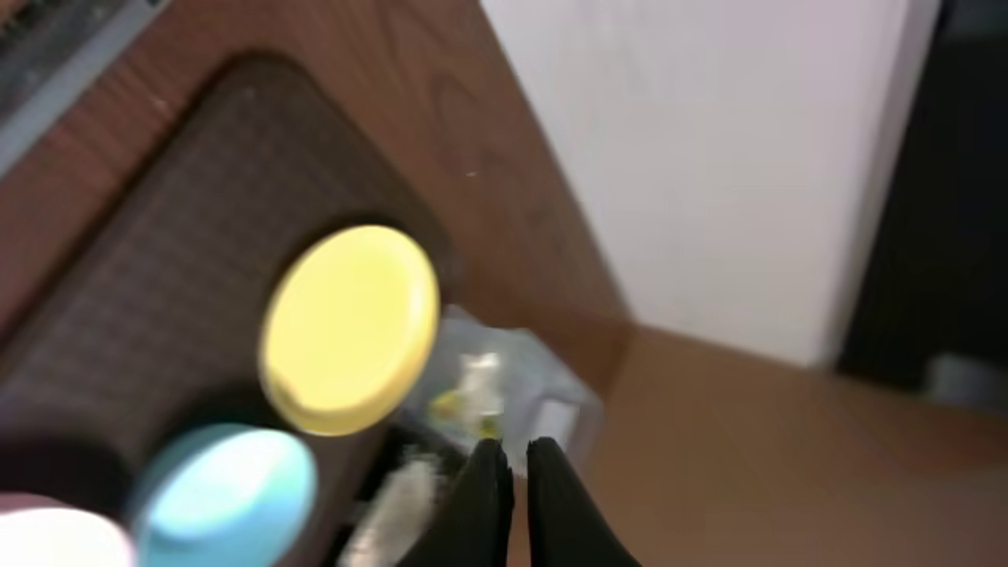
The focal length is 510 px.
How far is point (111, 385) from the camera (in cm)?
30.9
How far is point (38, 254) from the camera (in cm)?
27.0
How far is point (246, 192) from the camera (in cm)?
35.6
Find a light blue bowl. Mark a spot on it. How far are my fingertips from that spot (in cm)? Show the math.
Where the fingertips would meet: at (502, 465), depth: about 9.5 cm
Light blue bowl: at (226, 493), depth: about 38.5 cm
Forward = object depth - fingertip depth = 38.5 - 9.5 = 29.0 cm
Right of the fingertips: about -21.3 cm
Down from the fingertips: about 12.5 cm
Total distance = sqrt(forward^2 + right^2 + down^2) = sqrt(29.0^2 + (-21.3)^2 + 12.5^2) = 38.1 cm
